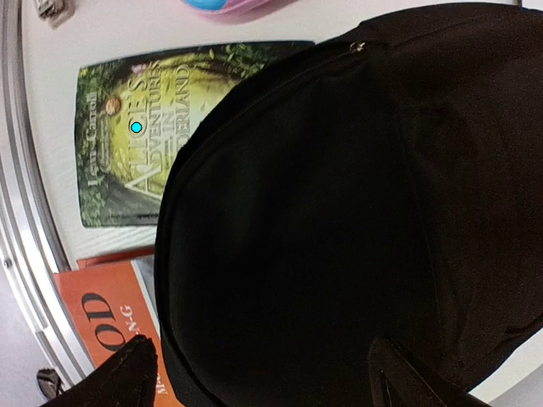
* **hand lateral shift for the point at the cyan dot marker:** 11.2 cm left.
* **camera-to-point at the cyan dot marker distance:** 22.7 cm.
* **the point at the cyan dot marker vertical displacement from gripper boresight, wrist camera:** 4.5 cm up.
